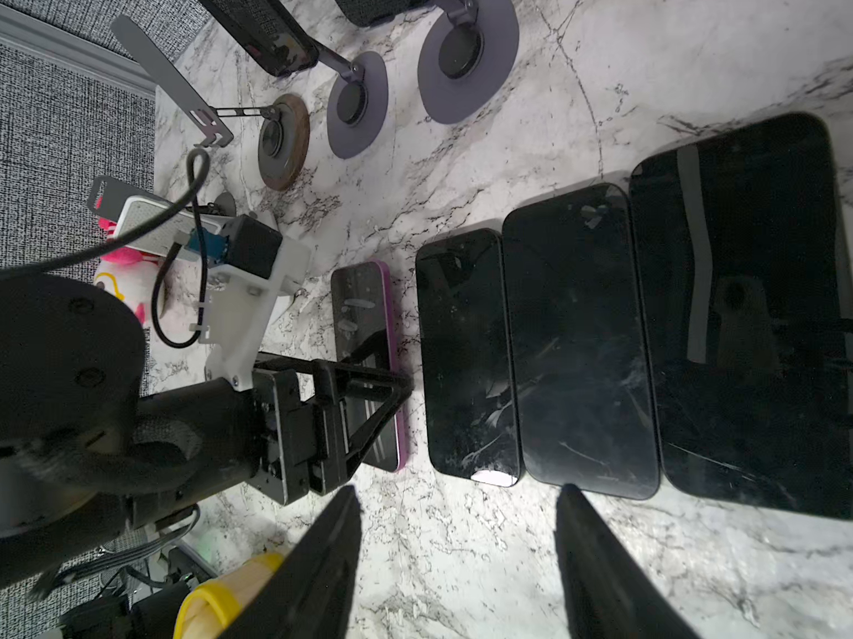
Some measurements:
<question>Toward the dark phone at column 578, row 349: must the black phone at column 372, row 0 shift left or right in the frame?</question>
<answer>Right</answer>
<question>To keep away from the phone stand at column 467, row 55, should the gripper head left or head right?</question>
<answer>Left</answer>
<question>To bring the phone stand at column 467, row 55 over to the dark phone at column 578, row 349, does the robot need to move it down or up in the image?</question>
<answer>Down</answer>
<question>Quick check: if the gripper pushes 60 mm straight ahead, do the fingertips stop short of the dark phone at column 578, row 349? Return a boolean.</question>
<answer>True</answer>
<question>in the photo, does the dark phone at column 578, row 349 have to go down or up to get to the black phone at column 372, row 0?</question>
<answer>Up</answer>
